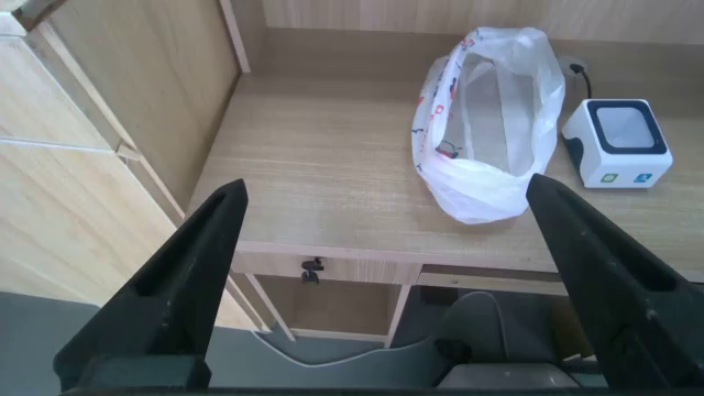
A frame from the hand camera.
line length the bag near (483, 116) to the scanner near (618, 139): 0.18 meters
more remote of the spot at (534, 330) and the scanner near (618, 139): the spot at (534, 330)
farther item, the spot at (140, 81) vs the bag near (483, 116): the bag near (483, 116)
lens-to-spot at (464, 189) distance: 0.43 meters
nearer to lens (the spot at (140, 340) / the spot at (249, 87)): the spot at (140, 340)
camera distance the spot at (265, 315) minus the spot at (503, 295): -0.15 meters
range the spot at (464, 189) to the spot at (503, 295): 0.86 meters
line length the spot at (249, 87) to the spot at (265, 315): 0.63 meters
